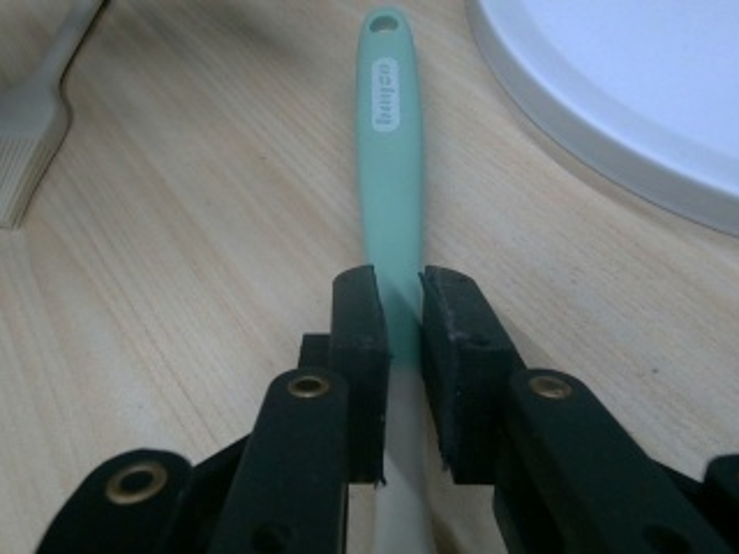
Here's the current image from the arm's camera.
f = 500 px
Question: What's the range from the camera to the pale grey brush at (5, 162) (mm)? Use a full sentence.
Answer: The estimated depth of the pale grey brush at (5, 162) from the camera is 152 millimeters.

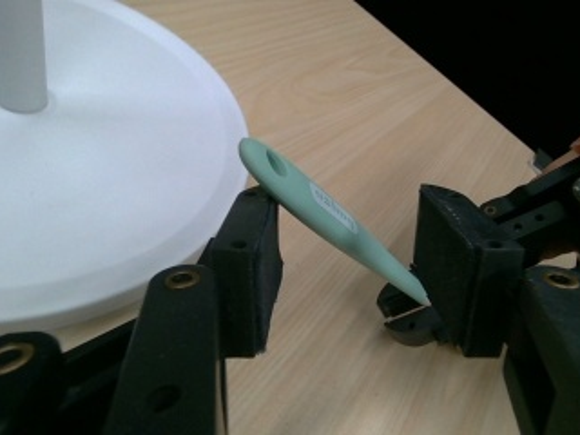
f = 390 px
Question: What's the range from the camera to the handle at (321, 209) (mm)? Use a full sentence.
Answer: The estimated depth of the handle at (321, 209) from the camera is 108 millimeters.

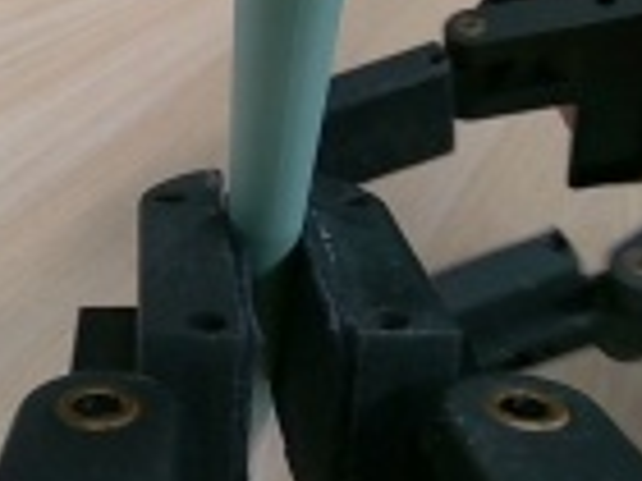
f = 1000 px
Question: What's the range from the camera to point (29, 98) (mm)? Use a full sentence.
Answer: The estimated depth of point (29, 98) from the camera is 240 millimeters.

